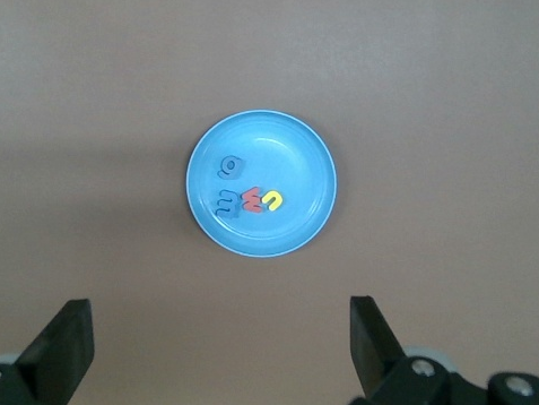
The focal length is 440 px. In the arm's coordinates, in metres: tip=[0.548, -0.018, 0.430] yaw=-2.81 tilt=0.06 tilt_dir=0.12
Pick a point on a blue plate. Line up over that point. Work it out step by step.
Blue plate: pixel (262, 173)
Where the gripper would land: (258, 156)
Gap right in the picture ≈ 0.005 m
Gap up in the picture ≈ -0.024 m
Picture right, in the arm's axes = (cos(yaw), sin(yaw)) = (cos(-2.81), sin(-2.81)) = (-0.946, -0.326)
Picture up, in the arm's axes = (-sin(yaw), cos(yaw)) = (0.326, -0.946)
Move = gap right × picture right + gap up × picture up = 0.005 × (-0.946, -0.326) + (-0.024) × (0.326, -0.946) = (-0.013, 0.021) m
Target = tip + move = (0.548, -0.018) + (-0.013, 0.021) = (0.535, 0.003) m
Length of the move = √((-0.013)² + 0.021²) = 0.025 m
Already lined up (within 0.02 m)? 0.025 ≥ 0.02, so no
